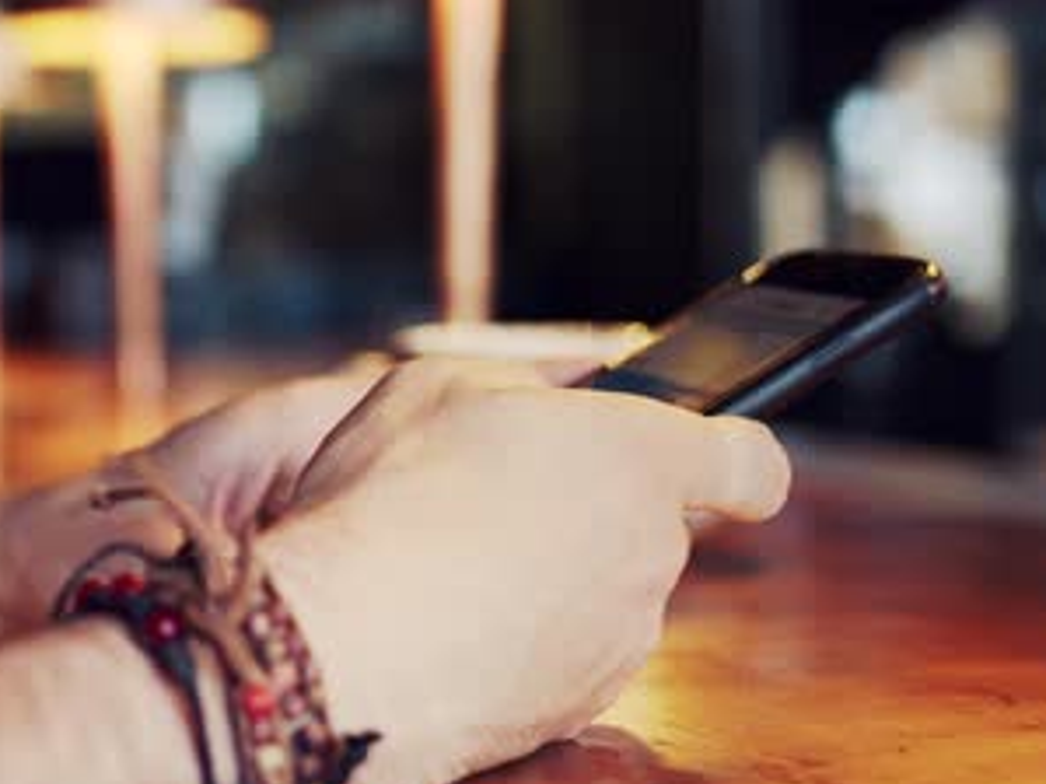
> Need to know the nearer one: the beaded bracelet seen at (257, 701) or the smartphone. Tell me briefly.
Looks like the beaded bracelet.
